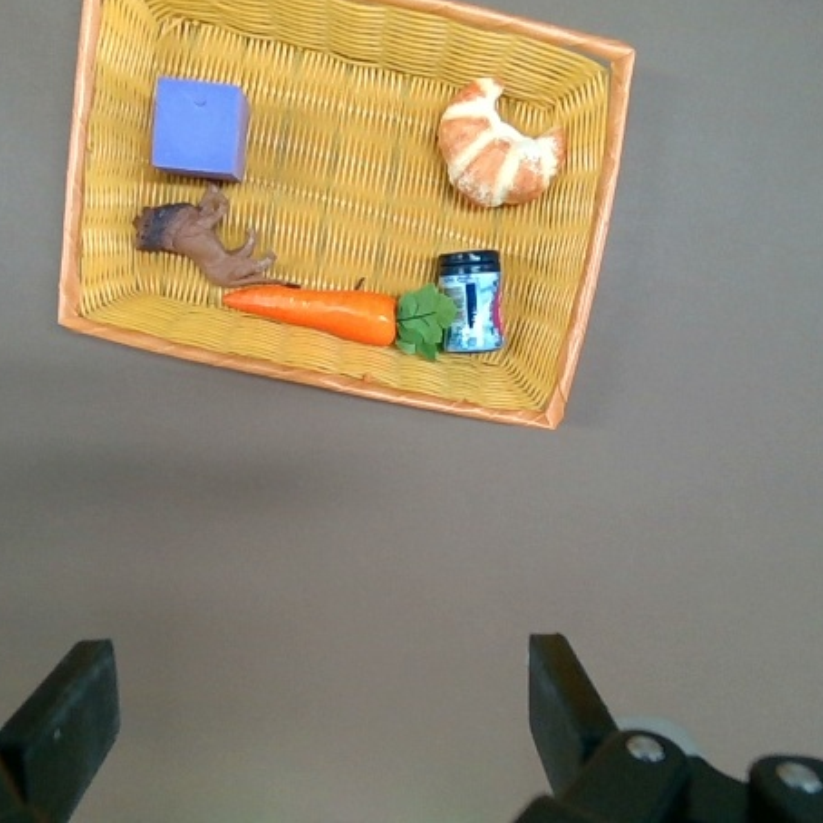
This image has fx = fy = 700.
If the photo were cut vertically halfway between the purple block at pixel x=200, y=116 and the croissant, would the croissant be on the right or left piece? Right
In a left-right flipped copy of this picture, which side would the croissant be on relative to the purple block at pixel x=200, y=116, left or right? Left
